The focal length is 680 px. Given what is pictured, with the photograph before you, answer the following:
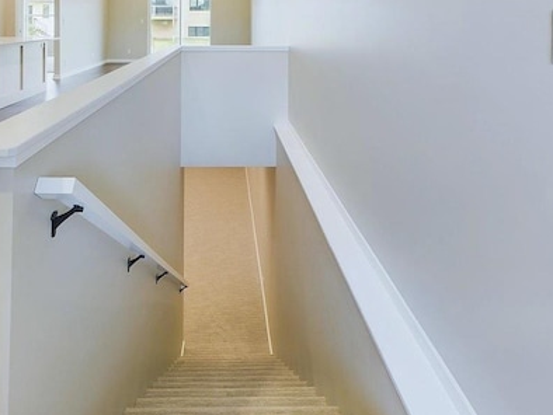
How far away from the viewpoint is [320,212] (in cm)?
353

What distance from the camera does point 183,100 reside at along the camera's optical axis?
5.52 metres

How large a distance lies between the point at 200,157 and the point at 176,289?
1161 millimetres

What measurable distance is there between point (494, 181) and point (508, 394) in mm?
459

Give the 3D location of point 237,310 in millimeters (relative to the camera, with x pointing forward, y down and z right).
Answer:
(7510, 1140, -431)

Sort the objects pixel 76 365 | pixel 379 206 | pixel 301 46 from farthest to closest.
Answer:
1. pixel 301 46
2. pixel 379 206
3. pixel 76 365

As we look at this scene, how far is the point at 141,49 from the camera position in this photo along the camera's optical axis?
15.3m

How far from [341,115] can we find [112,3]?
12.8m

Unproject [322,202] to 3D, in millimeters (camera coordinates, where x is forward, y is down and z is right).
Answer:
(3673, -27, 243)

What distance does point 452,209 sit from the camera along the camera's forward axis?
5.92ft

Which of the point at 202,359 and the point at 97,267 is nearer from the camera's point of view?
the point at 97,267

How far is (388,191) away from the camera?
248cm

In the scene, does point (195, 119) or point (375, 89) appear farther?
point (195, 119)

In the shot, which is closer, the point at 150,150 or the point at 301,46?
the point at 150,150

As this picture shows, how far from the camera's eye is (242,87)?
222 inches

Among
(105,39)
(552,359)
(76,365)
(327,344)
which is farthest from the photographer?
(105,39)

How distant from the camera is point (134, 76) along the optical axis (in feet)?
9.23

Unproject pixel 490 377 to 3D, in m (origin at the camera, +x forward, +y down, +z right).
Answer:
(1.56, 0.38, 0.48)

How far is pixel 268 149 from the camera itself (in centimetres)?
581

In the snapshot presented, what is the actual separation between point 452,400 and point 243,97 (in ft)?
13.8

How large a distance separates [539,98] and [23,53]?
29.6 feet

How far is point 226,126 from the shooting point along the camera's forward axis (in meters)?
5.63

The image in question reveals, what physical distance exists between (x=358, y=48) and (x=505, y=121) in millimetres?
1625
